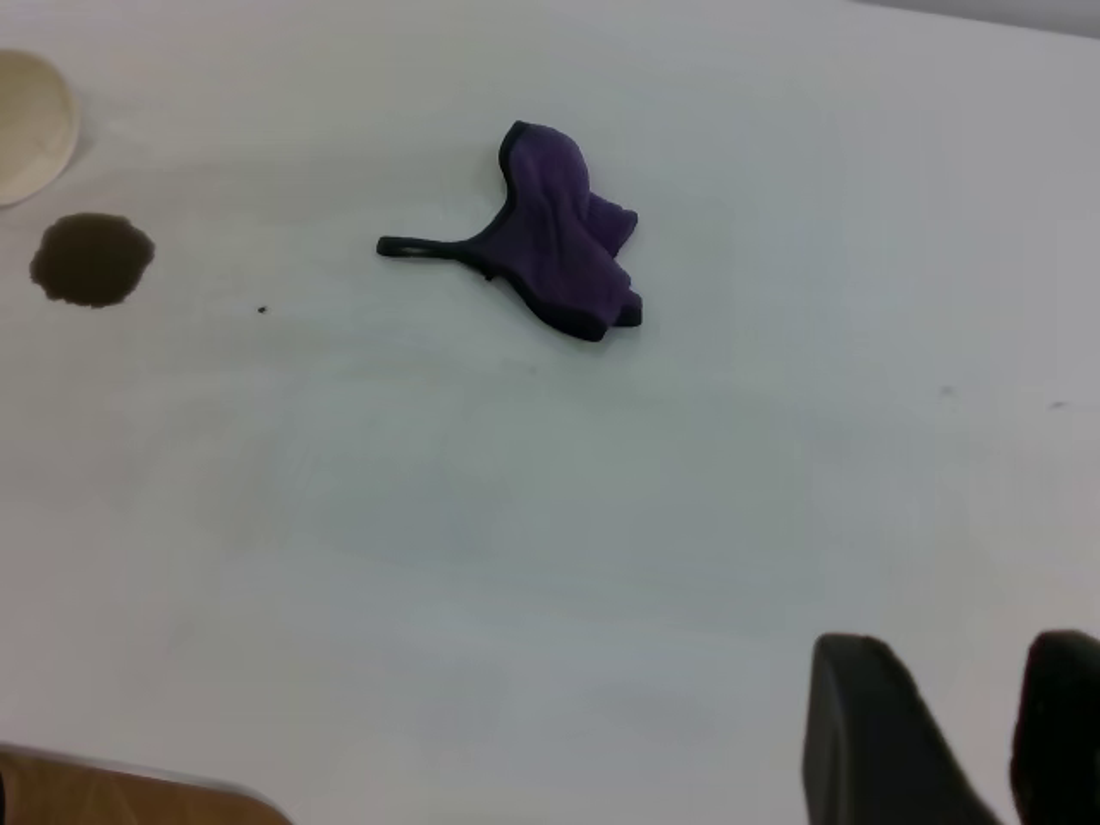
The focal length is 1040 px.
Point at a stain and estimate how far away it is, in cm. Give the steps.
Location: (91, 256)
Endpoints: (39, 250), (144, 268)
Apparent span = √((144 - 39)² + (268 - 250)²) = 107 px
True span ≈ 6.0 cm
Distance from the camera = focal length · true span / apparent span = 1040 · 6.0 / 107 = 58.3 cm
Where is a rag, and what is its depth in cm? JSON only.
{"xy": [564, 253], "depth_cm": 58.5}
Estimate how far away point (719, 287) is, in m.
0.598
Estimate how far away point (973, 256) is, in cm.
61.8
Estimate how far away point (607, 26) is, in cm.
70.8
